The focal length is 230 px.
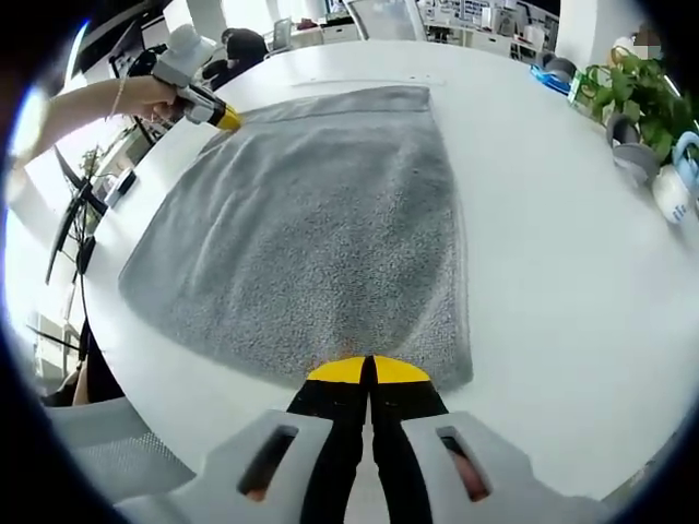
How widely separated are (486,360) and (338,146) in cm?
20.4

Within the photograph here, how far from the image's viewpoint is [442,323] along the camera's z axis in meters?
0.119

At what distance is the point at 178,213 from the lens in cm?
18.2

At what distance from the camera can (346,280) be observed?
0.131 metres

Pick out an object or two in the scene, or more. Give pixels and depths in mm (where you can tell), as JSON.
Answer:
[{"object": "towel", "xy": [317, 229], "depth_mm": 151}, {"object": "plant", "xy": [639, 88]}, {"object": "grey chair", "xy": [109, 459]}]

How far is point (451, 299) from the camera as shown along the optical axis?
0.123m

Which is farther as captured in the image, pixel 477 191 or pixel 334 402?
pixel 477 191

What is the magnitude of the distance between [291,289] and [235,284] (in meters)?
0.043

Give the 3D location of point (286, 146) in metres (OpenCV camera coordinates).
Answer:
(-0.072, -0.105, 0.197)

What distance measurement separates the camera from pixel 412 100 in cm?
23.3

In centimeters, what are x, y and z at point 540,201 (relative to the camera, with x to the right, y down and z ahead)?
(16.3, -5.0, 16.1)

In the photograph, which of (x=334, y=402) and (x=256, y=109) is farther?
(x=256, y=109)

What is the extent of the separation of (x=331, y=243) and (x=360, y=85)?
323mm

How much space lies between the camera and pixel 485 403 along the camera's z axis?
9.9cm

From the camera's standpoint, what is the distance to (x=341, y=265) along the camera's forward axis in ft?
0.445

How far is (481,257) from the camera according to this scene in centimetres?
14.3

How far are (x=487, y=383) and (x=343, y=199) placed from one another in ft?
0.502
